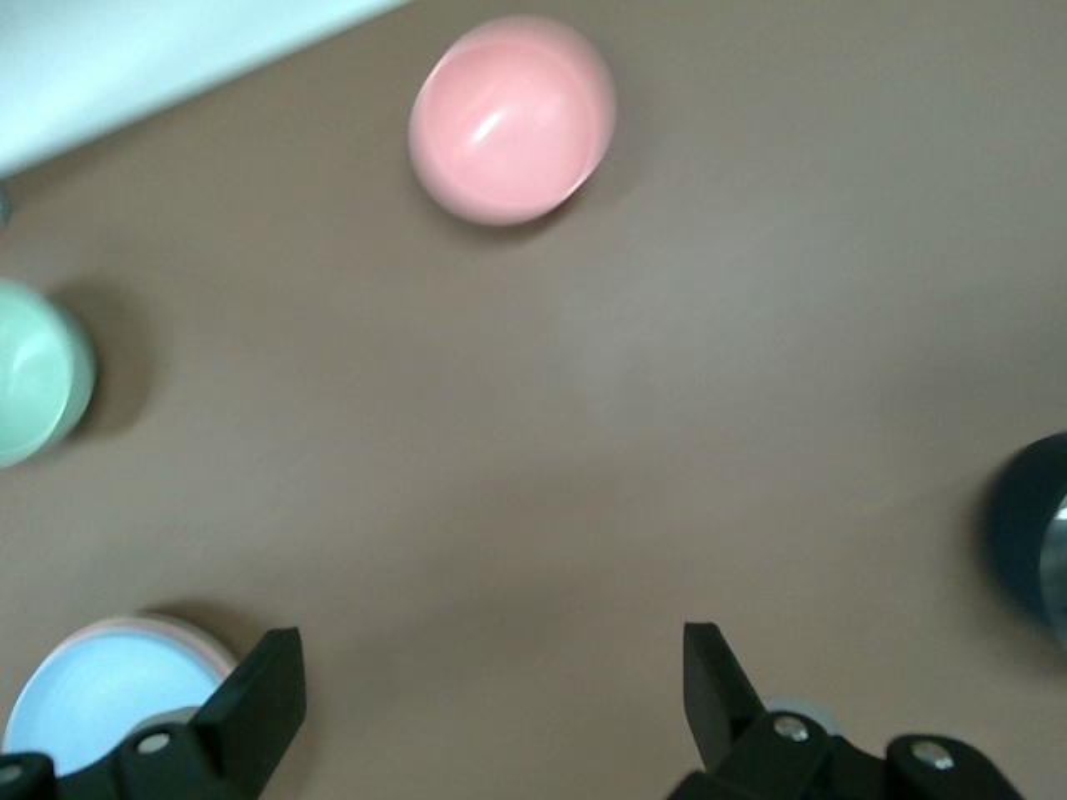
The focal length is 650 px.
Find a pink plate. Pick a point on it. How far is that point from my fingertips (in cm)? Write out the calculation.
Where the fingertips would meet: at (495, 637), depth ≈ 16.4 cm
Pink plate: at (512, 115), depth ≈ 49.2 cm
Ahead = object depth - fingertip depth = 49.2 - 16.4 = 32.8 cm
Right of the fingertips ≈ -0.8 cm
Down from the fingertips ≈ -27.9 cm
Total distance = √(ahead² + right² + down²) = √(32.8² + (-0.8)² + (-27.9)²) = 43.1 cm
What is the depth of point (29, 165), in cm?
54.4
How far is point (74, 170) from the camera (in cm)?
54.2
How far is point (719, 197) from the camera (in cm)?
49.9
